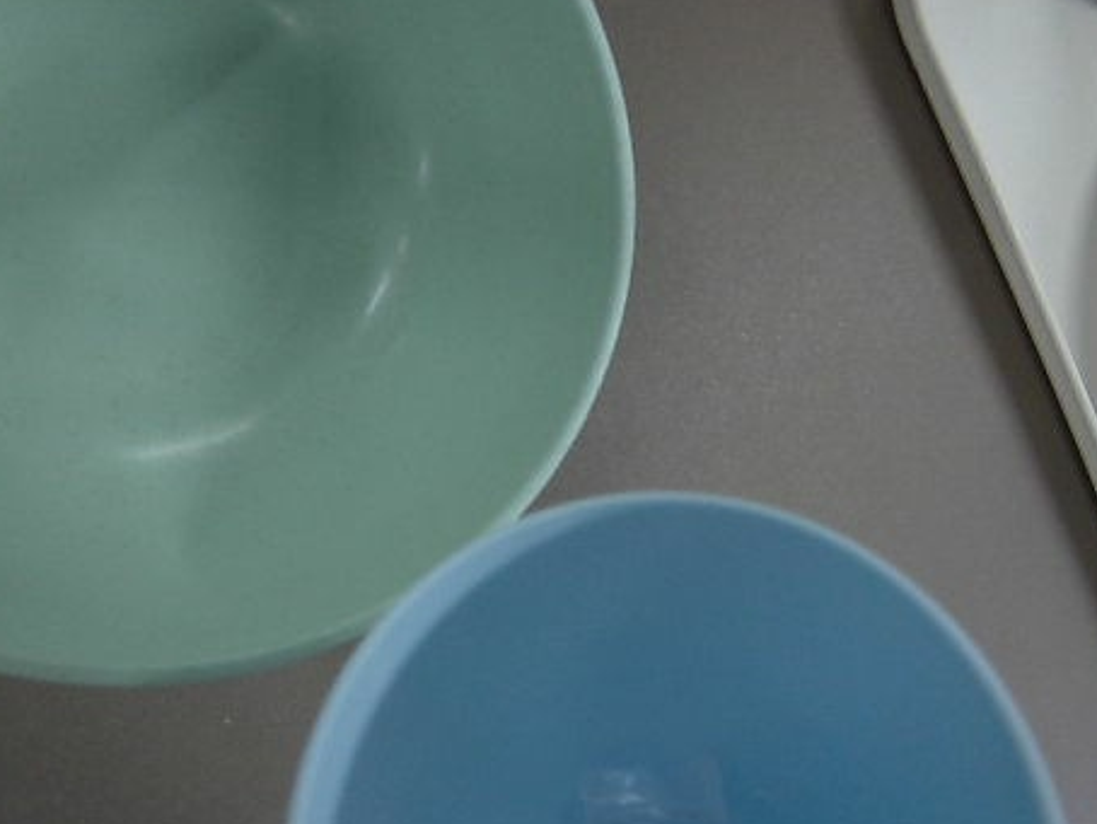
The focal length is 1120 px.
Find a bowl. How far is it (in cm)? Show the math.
Pixel: (627, 629)
Edge pixels: (320, 724), (1023, 724)
Size in pixels = 1023 − 320 = 703 px
Actual size ≈ 9.1 cm
Distance from the camera = focal length × actual size / size in pixels = 1120 × 9.1 / 703 = 14.5 cm
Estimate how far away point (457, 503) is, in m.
0.176
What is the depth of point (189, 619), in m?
0.157
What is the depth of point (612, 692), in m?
0.152
